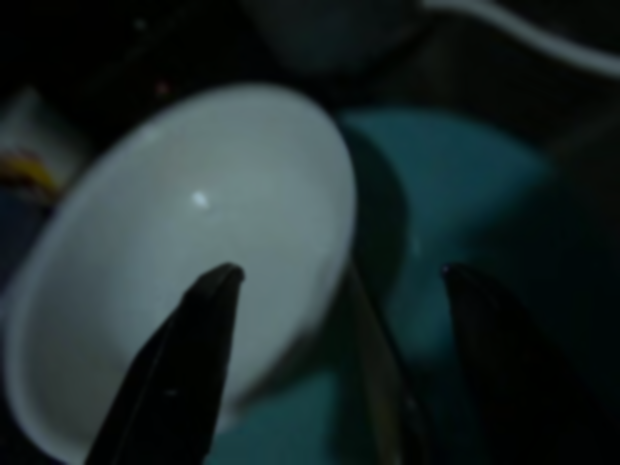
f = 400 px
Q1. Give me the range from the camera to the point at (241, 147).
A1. 6.9 inches

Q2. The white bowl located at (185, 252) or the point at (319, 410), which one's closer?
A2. The point at (319, 410)

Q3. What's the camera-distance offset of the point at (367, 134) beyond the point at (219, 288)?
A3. 3.4 inches

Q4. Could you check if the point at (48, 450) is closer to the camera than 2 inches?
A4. No

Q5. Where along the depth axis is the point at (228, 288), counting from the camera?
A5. 3.7 inches

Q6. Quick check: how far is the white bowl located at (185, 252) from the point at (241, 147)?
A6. 2.2 inches

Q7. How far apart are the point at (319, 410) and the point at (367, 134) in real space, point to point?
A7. 4.5 inches

